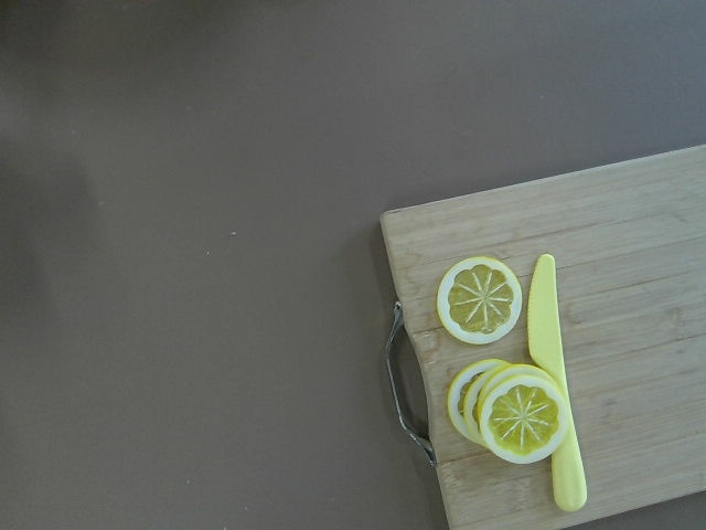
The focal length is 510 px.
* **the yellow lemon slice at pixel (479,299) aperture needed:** 57 mm
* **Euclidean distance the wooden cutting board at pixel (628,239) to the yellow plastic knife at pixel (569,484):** 169 mm
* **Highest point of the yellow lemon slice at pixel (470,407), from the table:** 27 mm
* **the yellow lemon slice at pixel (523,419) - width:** 57 mm
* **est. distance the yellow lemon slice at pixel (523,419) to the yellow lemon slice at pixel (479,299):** 81 mm
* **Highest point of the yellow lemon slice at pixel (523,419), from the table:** 34 mm
